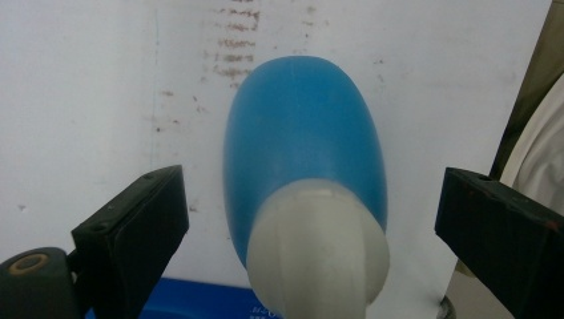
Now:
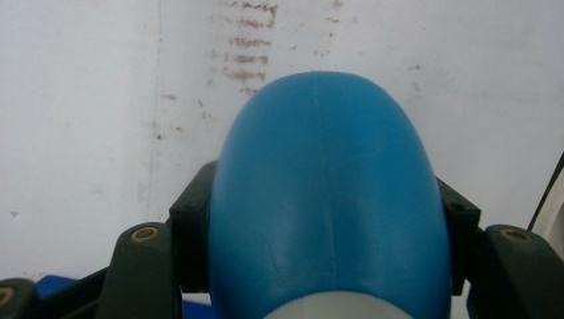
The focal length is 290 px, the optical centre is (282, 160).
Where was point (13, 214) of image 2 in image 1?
[21, 208]
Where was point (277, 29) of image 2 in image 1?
[260, 32]
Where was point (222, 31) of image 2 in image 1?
[212, 34]
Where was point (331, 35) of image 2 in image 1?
[307, 36]
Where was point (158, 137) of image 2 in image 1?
[157, 130]
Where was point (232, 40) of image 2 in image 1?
[221, 42]
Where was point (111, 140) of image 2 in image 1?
[113, 134]
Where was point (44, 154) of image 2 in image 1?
[50, 150]
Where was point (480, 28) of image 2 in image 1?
[431, 28]
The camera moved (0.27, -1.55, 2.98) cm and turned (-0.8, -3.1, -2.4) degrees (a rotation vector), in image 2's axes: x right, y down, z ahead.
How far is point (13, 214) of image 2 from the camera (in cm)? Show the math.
In image 1: (21, 208)
Lens distortion: small
Without the rotation = (21, 208) rotated by (0.8, 3.1, 2.4) degrees = (47, 192)
Shift in x = 47 - 13 = 34 px
Pixels from centre = 47 - 282 = -235 px
Depth = (focal length * move right - pixels from centre * move ahead) / shift = (290 * 0.27 - (-235) * 2.98) / 34 = (78.3 - (-700.3)) / 34 = 778.6 / 34 = 22.9 cm
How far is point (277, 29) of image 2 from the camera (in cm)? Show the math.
In image 1: (260, 32)
Lens distortion: small
Without the rotation = (260, 32) rotated by (0.8, 3.1, 2.4) degrees = (281, 27)
Shift in x = 281 - 277 = 4 px, too small to triangulate
Depth ~ 19.6 cm
